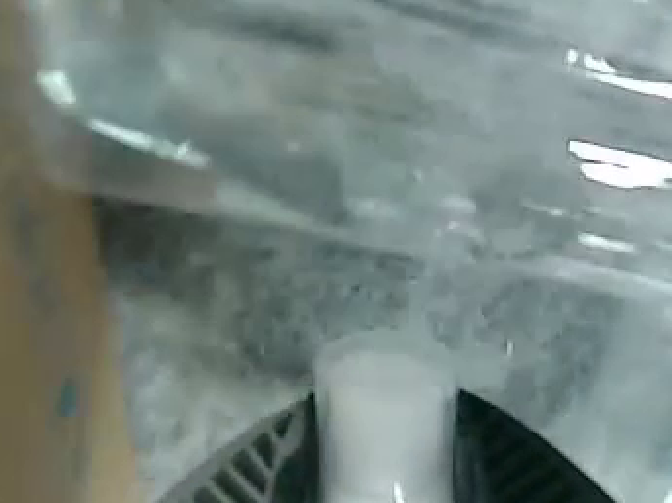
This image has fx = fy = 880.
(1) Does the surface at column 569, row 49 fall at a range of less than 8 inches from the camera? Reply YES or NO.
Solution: YES.
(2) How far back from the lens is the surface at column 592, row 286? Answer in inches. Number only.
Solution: 5.5
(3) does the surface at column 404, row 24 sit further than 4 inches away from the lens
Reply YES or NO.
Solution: YES.
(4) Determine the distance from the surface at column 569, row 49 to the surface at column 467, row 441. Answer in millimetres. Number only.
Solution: 56
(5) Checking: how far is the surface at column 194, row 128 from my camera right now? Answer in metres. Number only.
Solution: 0.127
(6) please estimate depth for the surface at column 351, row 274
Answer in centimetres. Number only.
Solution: 13.7
